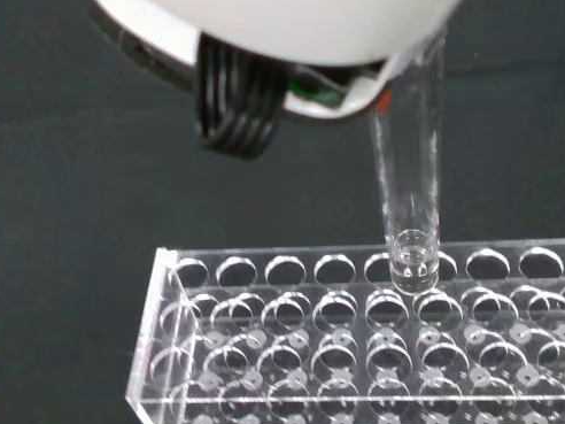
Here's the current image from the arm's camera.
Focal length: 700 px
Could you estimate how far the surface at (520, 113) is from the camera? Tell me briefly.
The distance between the lens and the surface at (520, 113) is 47.6 cm.
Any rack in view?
Yes
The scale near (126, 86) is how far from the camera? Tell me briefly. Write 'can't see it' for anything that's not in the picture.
can't see it
